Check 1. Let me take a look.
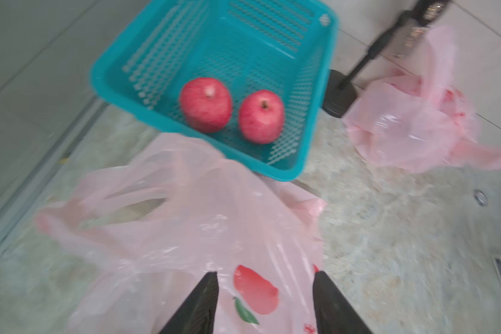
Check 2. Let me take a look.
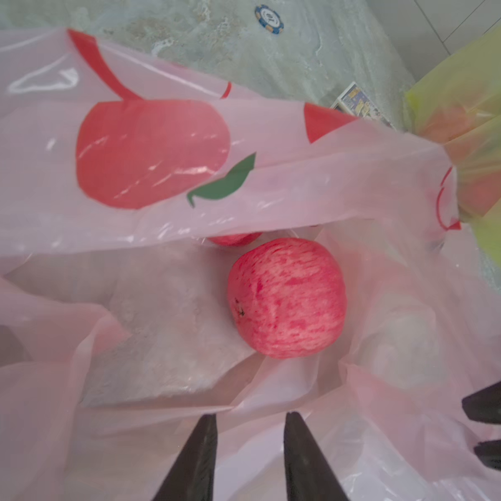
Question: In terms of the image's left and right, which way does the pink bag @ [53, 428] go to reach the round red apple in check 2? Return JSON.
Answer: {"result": "right"}

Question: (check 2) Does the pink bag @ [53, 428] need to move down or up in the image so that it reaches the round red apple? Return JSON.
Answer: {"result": "up"}

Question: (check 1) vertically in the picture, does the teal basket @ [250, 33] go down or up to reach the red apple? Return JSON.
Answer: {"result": "down"}

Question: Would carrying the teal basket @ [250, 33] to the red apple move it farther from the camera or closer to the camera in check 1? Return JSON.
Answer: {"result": "closer"}

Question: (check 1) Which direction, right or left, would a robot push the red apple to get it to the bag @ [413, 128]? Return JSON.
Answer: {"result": "right"}

